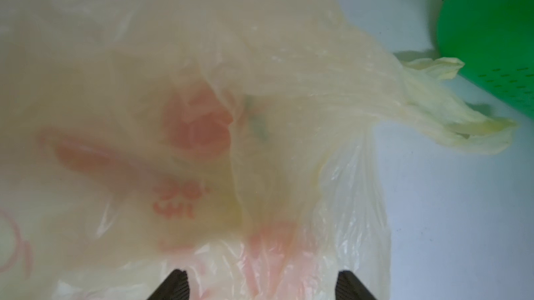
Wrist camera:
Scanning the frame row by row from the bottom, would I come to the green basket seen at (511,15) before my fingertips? No.
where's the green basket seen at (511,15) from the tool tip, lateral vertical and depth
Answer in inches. Right: 5.3 in; up: 3.8 in; forward: 3.0 in.
